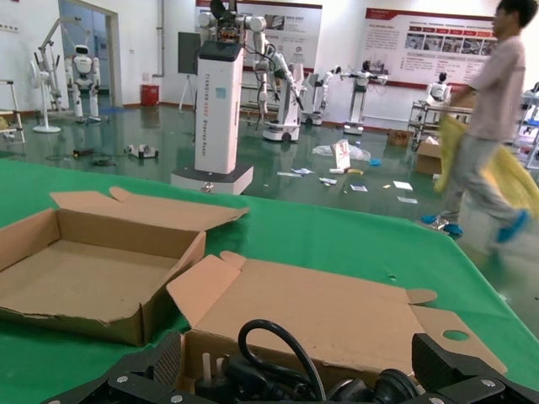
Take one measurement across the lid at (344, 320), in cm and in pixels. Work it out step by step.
Physical span ≈ 32.7 cm
Edges: (167, 287), (487, 348)
Span in the image = √((487 - 167)² + (348 - 287)²) = 326 px
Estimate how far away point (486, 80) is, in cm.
208.1
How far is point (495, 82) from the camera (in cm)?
206.4
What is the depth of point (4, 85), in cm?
441.3
